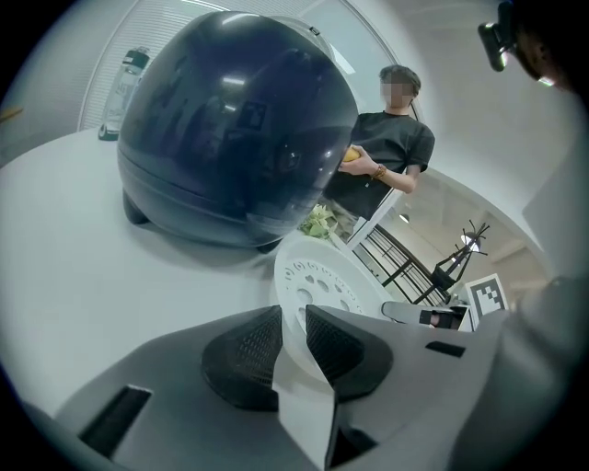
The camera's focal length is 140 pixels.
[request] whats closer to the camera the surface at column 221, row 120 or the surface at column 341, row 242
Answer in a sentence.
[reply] The closer one is the surface at column 221, row 120.
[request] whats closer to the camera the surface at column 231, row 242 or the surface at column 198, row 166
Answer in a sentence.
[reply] The closer one is the surface at column 198, row 166.
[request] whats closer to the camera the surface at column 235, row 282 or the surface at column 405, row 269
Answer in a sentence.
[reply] The closer one is the surface at column 235, row 282.
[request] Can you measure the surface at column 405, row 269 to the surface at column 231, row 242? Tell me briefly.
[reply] Around 2192 millimeters.
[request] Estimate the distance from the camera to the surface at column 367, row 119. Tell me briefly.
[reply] About 573 millimeters.
